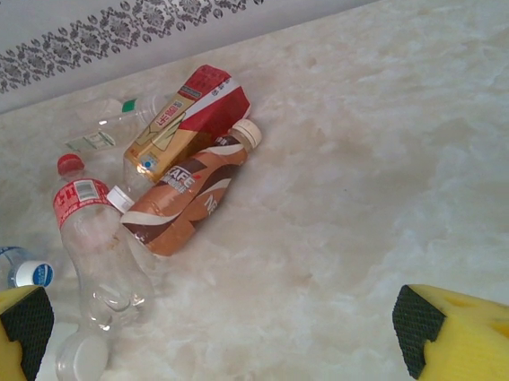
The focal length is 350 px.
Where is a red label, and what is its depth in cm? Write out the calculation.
Pixel: (81, 193)
Endpoints: (54, 209), (107, 187)
Span in the image = √((107 - 54)² + (209 - 187)²) = 57 px
Physical span ≈ 5.8 cm
Distance from the camera = focal length · physical span / span in the image = 350 · 5.8 / 57 = 35.6 cm
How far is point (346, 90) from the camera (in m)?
0.376
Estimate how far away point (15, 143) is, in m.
0.615
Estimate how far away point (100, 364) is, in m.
0.294
